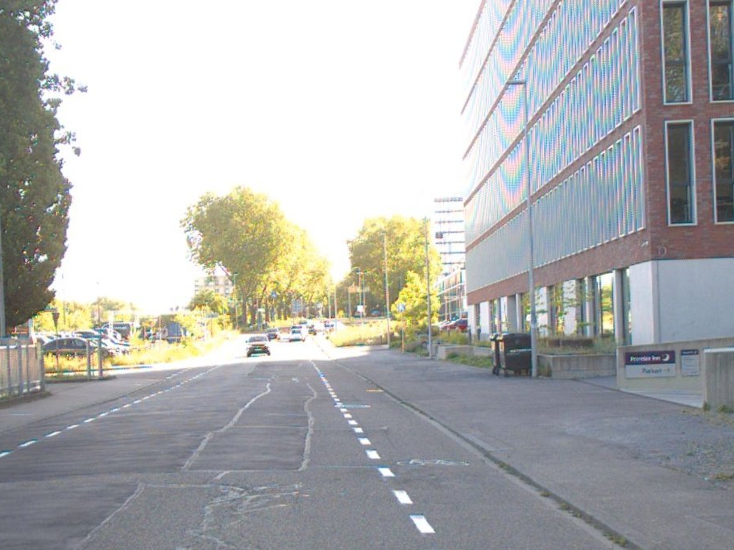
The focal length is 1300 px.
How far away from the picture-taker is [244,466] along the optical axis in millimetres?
14951

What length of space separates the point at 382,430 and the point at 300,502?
8.37m

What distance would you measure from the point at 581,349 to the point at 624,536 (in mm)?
29345

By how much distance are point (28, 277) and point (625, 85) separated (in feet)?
81.7

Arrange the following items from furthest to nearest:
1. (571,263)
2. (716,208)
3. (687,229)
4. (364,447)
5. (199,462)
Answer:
(571,263) → (716,208) → (687,229) → (364,447) → (199,462)

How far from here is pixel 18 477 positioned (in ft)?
48.8

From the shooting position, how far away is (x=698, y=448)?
1617 cm

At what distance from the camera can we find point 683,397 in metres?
26.6

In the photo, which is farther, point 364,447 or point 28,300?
point 28,300

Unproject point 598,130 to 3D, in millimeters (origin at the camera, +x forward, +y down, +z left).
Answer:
(45894, -4765, -8046)

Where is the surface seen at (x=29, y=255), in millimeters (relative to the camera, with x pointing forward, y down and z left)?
(52317, -742, 13647)

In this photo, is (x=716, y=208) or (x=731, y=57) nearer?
(x=731, y=57)

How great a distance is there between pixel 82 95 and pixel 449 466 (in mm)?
17247

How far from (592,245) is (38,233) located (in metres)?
22.1

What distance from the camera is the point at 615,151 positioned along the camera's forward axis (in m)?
42.8

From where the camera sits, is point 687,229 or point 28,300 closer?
point 687,229

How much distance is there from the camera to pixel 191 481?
13604 mm

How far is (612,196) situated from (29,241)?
929 inches

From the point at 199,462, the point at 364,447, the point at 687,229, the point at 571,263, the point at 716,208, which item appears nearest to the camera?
the point at 199,462

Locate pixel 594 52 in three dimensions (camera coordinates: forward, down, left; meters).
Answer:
(46.54, -7.46, -8.01)

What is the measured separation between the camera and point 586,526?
34.8 feet

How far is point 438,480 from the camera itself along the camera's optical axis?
1370 cm

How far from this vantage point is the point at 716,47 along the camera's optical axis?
46085 millimetres
